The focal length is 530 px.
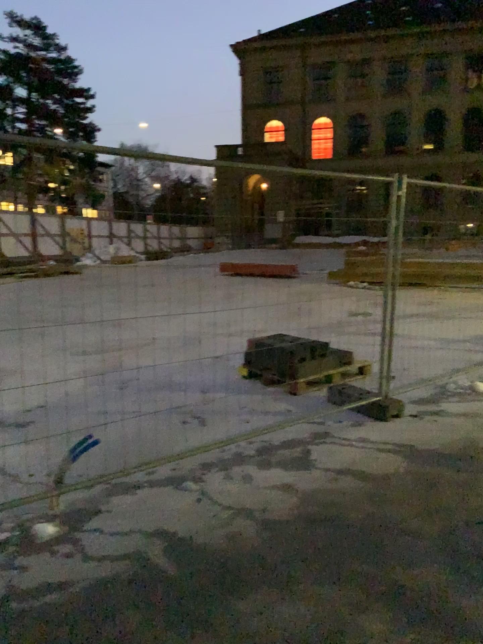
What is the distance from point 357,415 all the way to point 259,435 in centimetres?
95

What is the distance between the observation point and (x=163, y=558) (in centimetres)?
251

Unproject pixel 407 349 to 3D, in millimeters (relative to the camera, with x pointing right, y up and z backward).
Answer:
(1544, -321, -4922)

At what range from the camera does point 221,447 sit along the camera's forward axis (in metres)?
3.79

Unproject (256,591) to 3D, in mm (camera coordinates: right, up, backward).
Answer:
(70, -1195, -2303)

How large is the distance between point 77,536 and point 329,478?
1547 mm

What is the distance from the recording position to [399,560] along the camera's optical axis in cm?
253

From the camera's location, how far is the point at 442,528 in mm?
2812

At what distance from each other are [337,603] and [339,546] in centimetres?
42

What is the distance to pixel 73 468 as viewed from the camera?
3412 millimetres

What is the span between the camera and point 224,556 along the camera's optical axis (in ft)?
8.34

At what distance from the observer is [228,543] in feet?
8.67

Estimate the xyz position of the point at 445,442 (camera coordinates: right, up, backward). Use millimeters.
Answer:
(1517, -947, -3943)

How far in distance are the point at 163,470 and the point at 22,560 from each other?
1.09 meters

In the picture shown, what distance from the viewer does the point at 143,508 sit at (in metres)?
2.95

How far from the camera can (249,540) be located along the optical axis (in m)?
2.67
